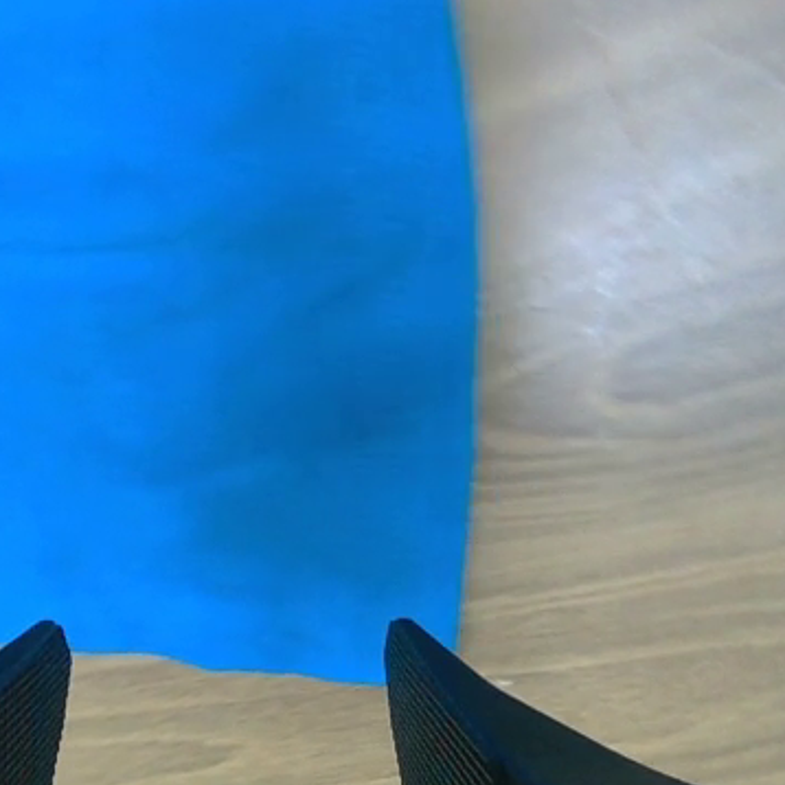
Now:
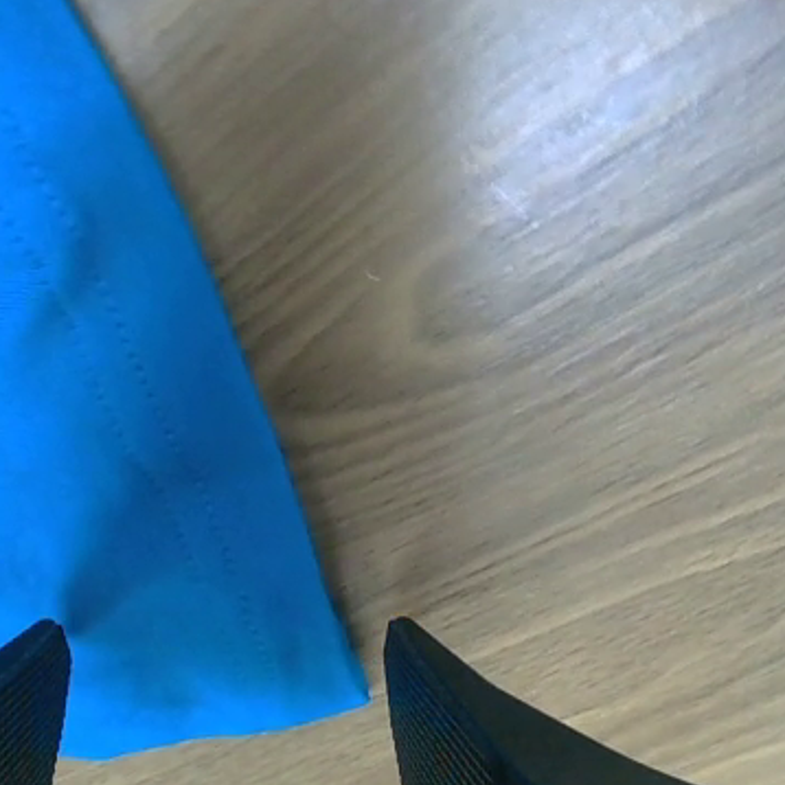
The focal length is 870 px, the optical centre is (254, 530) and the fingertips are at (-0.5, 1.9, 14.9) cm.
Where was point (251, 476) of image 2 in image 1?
[440, 466]
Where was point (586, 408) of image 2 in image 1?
[712, 485]
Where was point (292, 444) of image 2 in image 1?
[484, 447]
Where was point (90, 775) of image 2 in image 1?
[190, 686]
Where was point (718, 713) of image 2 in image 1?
[726, 773]
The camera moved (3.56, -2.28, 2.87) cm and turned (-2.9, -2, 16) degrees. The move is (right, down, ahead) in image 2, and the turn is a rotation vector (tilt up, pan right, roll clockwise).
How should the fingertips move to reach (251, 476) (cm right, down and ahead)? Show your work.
In image 1: (440, 466)
Lens distortion: small
Without the rotation = (440, 466) rotated by (2.9, 2, -16) degrees = (441, 368)
Disparity in x = 441 - 251 = 190 px
Pixels from centre = 441 - 254 = 187 px
Depth = (focal length * move right - pixels from centre * move ahead) / disparity = (870 * 3.56 - 187 * 2.87) / 190 = (3097.2 - 536.69) / 190 = 2560.51 / 190 = 13.5 cm
Right of the camera = (x - centre x) * depth / focal length = (251 - 254) * 13.5 / 870 = 0.0 cm
Down from the camera = (y - centre y) * depth / focal length = (476 - 530) * 13.5 / 870 = -0.8 cm
Offset = (right, down, depth) - fingertips = (0.0, -0.8, 13.5) - (-0.5, 1.9, 14.9) = (0.5, -2.7, -1.4) cm
Between the fingers? no
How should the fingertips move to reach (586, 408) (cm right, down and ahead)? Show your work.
In image 1: (712, 485)
Lens distortion: small
Without the rotation = (712, 485) rotated by (2.9, 2, -16) degrees = (717, 308)
Disparity in x = 717 - 586 = 131 px
Pixels from centre = 717 - 254 = 463 px
Depth = (focal length * move right - pixels from centre * move ahead) / disparity = (870 * 3.56 - 463 * 2.87) / 131 = (3097.2 - 1328.81) / 131 = 1768.39 / 131 = 13.5 cm
Right of the camera = (x - centre x) * depth / focal length = (586 - 254) * 13.5 / 870 = 5.2 cm
Down from the camera = (y - centre y) * depth / focal length = (408 - 530) * 13.5 / 870 = -1.9 cm
Offset = (right, down, depth) - fingertips = (5.2, -1.9, 13.5) - (-0.5, 1.9, 14.9) = (5.7, -3.8, -1.4) cm
Between the fingers? no
